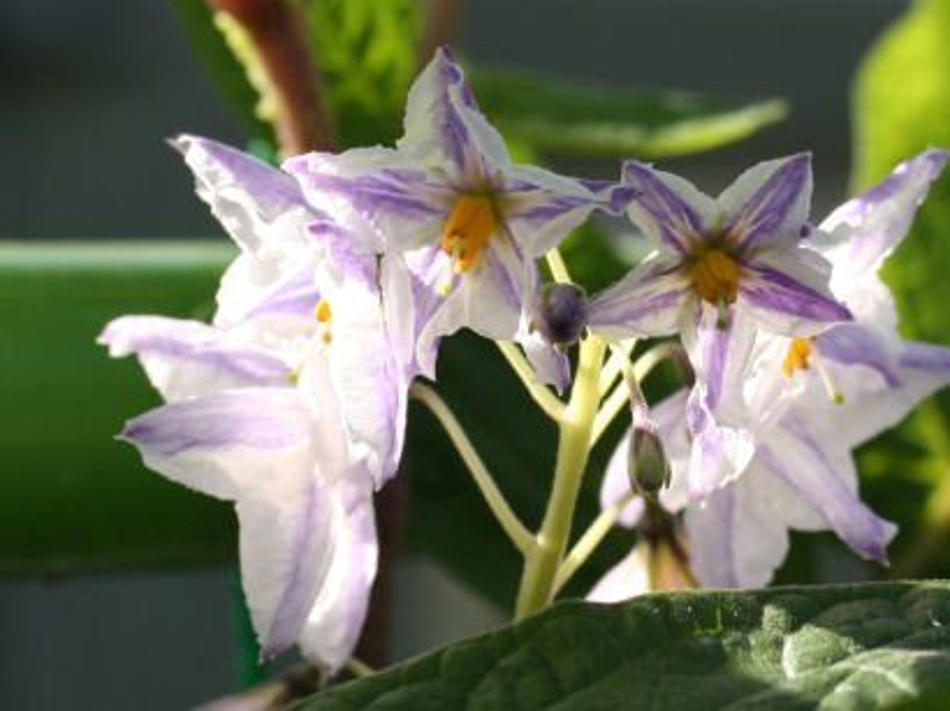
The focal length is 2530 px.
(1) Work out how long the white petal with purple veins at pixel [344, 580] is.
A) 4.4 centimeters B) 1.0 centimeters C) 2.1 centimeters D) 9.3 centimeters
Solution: C
